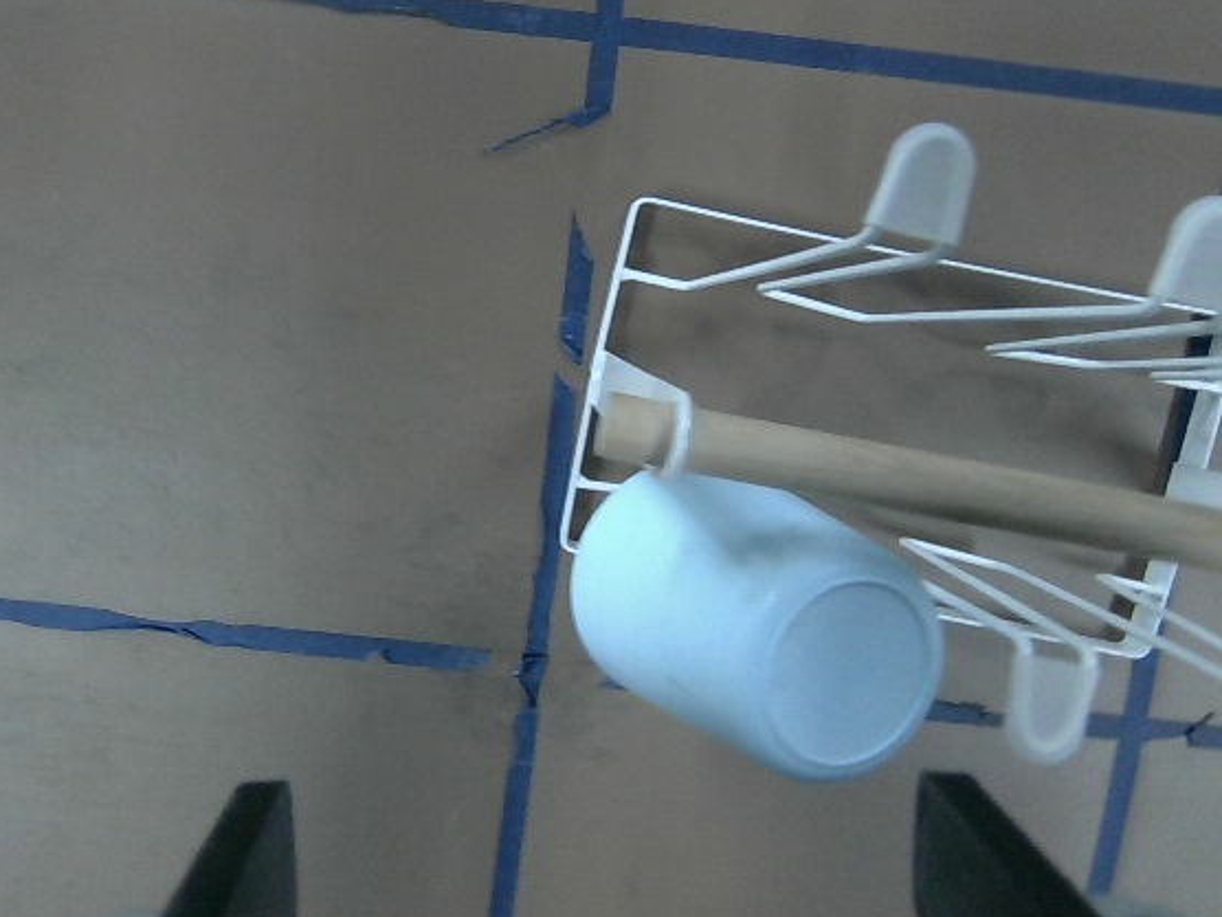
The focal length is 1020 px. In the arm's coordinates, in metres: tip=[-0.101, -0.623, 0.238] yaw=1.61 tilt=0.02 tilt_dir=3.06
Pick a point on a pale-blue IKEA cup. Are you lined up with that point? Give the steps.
Pale-blue IKEA cup: at (730, 603)
Going straight down, the gripper lands at: (555, 545)
Offset right in the image ~ 0.037 m
Offset up in the image ~ 0.014 m, after correcting for the viewing angle (in raw pixels, the point is below the landing spot)
Image right, in the arm's axes = (cos(yaw), sin(yaw)) = (cos(1.61), sin(1.61)) = (-0.039, 0.999)
Image up, in the arm's axes = (-sin(yaw), cos(yaw)) = (-0.999, -0.039)
Move = offset right * image right + offset up * image up = 0.037 * (-0.039, 0.999) + 0.014 * (-0.999, -0.039) = (-0.015, 0.036) m
Goal = tip + move = (-0.101, -0.623) + (-0.015, 0.036) = (-0.116, -0.587) m
Distance to move = sqrt((-0.015)**2 + 0.036**2) = 0.039 m
Lined up (within 0.02 m)? 0.039 >= 0.02, so no
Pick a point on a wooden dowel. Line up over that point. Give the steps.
Wooden dowel: at (746, 449)
Going straight down, the gripper lands at: (555, 545)
Offset right in the image ~ 0.034 m
Offset up in the image ~ 0.052 m
Image right, in the arm's axes = (cos(yaw), sin(yaw)) = (cos(1.61), sin(1.61)) = (-0.039, 0.999)
Image up, in the arm's axes = (-sin(yaw), cos(yaw)) = (-0.999, -0.039)
Move = offset right * image right + offset up * image up = 0.034 * (-0.039, 0.999) + 0.052 * (-0.999, -0.039) = (-0.053, 0.032) m
Goal = tip + move = (-0.101, -0.623) + (-0.053, 0.032) = (-0.154, -0.591) m
Distance to move = sqrt((-0.053)**2 + 0.032**2) = 0.062 m
Lined up before moving (within 0.02 m)? 0.062 >= 0.02, so no
